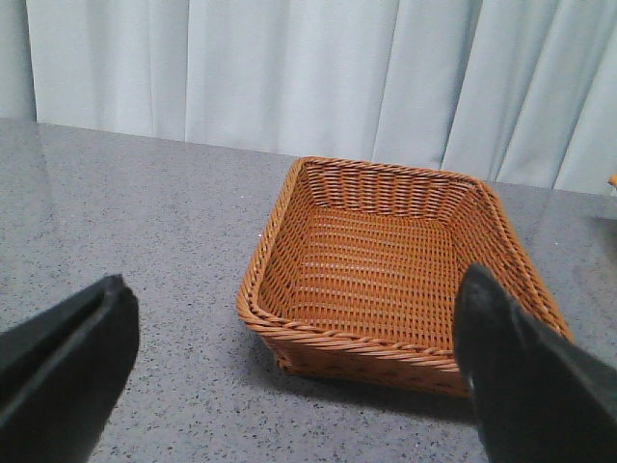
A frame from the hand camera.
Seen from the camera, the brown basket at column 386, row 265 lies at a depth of 499mm.
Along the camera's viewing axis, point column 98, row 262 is 471mm out.
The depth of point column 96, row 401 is 84mm.
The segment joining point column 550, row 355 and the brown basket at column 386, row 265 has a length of 429mm.
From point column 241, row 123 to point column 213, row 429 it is 550mm.
